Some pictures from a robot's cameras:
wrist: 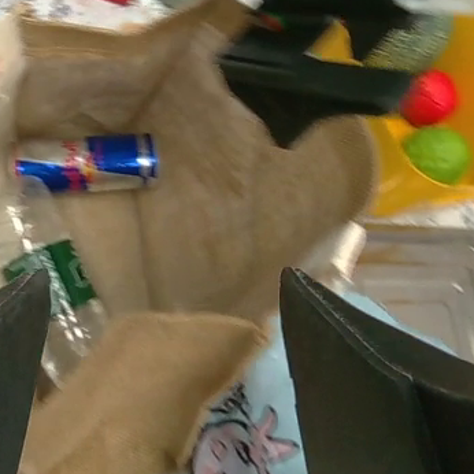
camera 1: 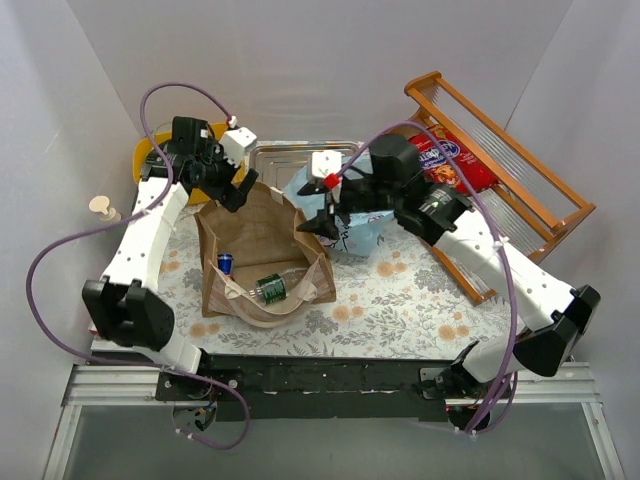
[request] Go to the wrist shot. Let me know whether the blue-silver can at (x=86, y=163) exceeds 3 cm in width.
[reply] yes
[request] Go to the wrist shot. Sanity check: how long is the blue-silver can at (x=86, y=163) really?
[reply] 12.7 cm
